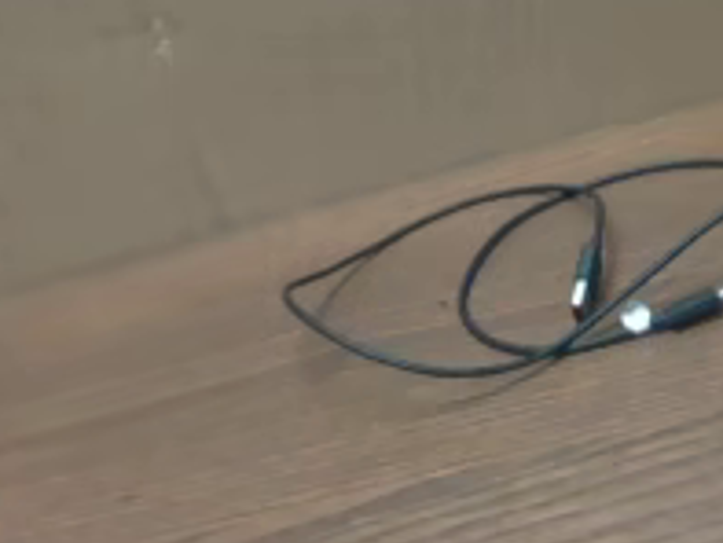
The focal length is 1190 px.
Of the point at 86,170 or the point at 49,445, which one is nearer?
the point at 49,445

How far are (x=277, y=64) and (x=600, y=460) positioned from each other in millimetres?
309

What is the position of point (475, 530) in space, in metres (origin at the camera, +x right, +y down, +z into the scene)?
(0.037, 0.083, 0.387)

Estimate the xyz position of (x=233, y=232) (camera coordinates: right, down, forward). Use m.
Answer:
(-0.068, -0.022, 0.663)

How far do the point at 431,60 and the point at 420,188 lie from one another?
2.68 inches

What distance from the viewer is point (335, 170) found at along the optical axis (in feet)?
2.13

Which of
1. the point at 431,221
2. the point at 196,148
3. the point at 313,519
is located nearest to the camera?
the point at 313,519

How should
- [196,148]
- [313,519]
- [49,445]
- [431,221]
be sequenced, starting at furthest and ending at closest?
[196,148], [431,221], [49,445], [313,519]

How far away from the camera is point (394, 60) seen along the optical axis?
61.5 cm

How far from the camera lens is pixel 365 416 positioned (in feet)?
1.53

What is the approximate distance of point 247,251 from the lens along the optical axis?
63.7cm

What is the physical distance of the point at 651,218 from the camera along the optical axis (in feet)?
1.72

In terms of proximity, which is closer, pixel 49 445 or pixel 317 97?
pixel 49 445

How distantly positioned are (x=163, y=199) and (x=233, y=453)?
8.99 inches

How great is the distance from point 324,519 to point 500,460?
64 mm

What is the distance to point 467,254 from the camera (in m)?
0.55

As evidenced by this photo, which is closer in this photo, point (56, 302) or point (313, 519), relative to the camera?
point (313, 519)

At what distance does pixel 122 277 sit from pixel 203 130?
0.09 m

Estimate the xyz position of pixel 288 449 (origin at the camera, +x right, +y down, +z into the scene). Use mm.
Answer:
(-26, 67, 464)

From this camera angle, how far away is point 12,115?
64.9 cm

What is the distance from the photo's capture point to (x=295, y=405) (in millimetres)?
490

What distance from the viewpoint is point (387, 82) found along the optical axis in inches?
24.50

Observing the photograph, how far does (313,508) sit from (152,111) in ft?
0.94
